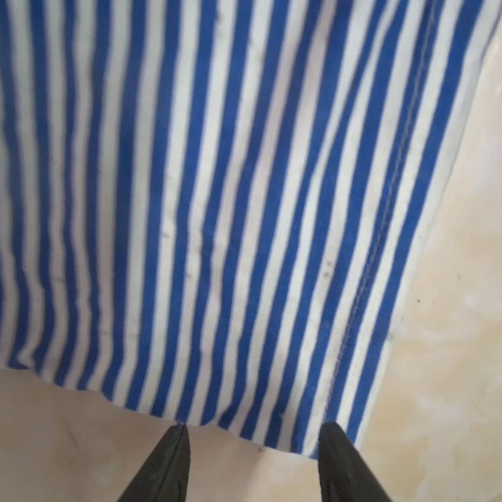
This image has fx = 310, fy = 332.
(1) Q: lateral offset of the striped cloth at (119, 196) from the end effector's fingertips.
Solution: Best guess: 4.0 centimetres left.
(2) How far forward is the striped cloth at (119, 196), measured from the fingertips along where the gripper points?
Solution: Estimated 3.7 centimetres.
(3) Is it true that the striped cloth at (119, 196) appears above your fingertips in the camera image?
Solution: Yes.
